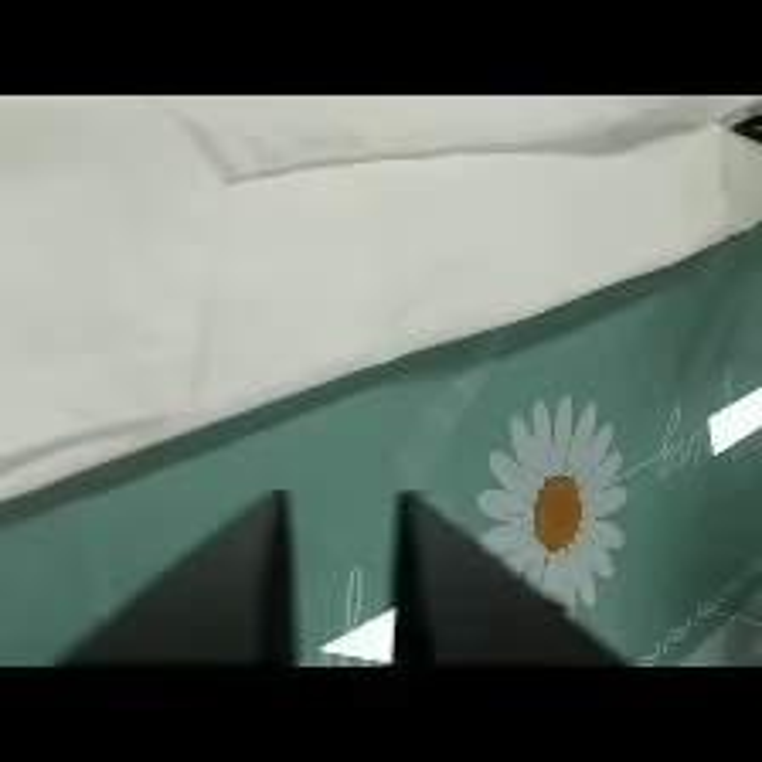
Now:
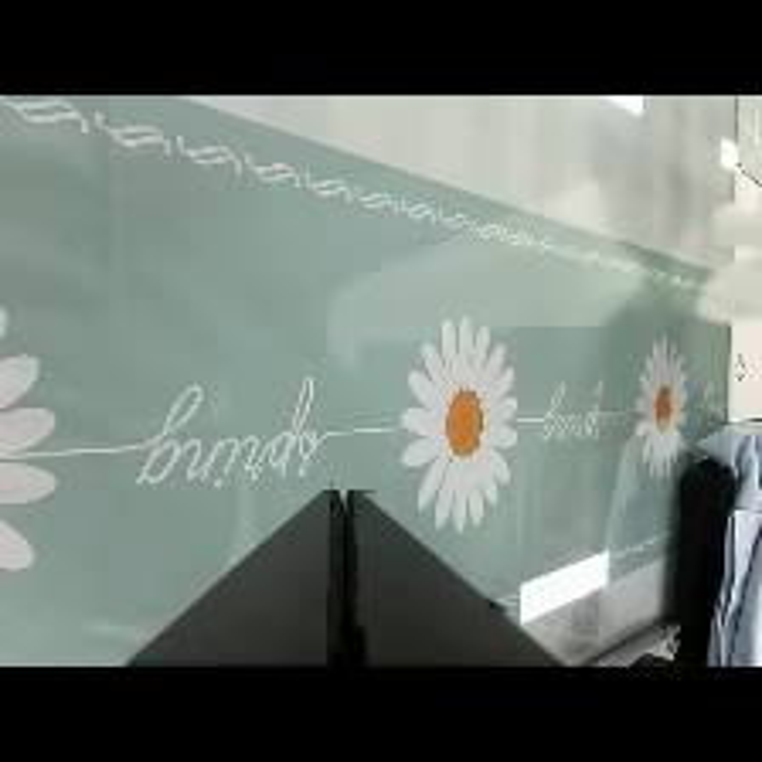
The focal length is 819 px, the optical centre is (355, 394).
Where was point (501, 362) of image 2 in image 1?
[593, 424]
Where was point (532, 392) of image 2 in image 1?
[639, 436]
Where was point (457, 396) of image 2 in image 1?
[544, 487]
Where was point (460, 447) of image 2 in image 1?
[555, 539]
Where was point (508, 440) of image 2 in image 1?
[615, 501]
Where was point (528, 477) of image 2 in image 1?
[648, 526]
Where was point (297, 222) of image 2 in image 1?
[306, 413]
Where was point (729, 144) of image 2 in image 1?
out of view
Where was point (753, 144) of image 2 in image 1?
out of view
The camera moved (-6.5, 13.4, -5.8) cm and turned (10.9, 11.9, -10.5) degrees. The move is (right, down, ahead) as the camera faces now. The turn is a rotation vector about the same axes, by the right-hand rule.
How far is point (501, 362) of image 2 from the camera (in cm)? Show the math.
In image 1: (593, 424)
Lens distortion: small
Without the rotation = (593, 424) rotated by (-10.9, -11.9, 10.5) degrees = (398, 606)
Parallax in y = 606 - 362 = 244 px
Pixels from centre = 606 - 394 = 212 px
Depth = (focal length · move down - pixels from centre · move ahead) / parallax = (819 · 13.4 - 212 · (-5.8)) / 244 = (10974.6 - (-1229.6)) / 244 = 12204.2 / 244 = 50.0 cm
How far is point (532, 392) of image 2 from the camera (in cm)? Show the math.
In image 1: (639, 436)
Lens distortion: small
Without the rotation = (639, 436) rotated by (-10.9, -11.9, 10.5) degrees = (439, 625)
Parallax in y = 625 - 392 = 233 px
Pixels from centre = 625 - 394 = 231 px
Depth = (focal length · move down - pixels from centre · move ahead) / parallax = (819 · 13.4 - 231 · (-5.8)) / 233 = (10974.6 - (-1339.8)) / 233 = 12314.4 / 233 = 52.9 cm
